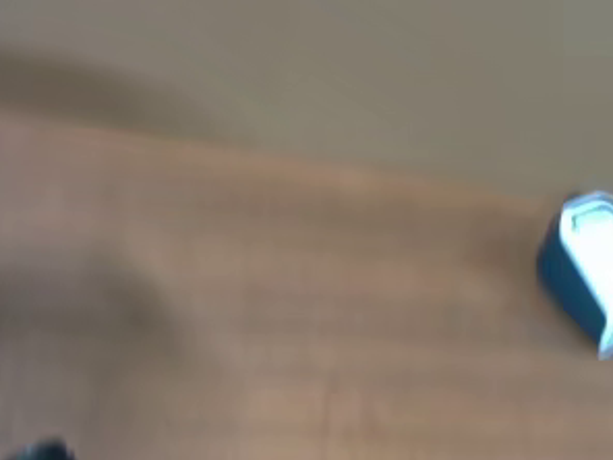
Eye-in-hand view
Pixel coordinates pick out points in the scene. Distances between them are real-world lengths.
1. how far away is pixel x=27, y=15 from pixel x=427, y=204
41.7 centimetres
2. Depth reading at pixel x=27, y=15?
65.7 centimetres
3. How far apart are pixel x=131, y=266 and pixel x=485, y=291 in real space, point to point?
32.7 centimetres
4. Estimate the distance between the camera and pixel x=131, y=266.
61.8 centimetres
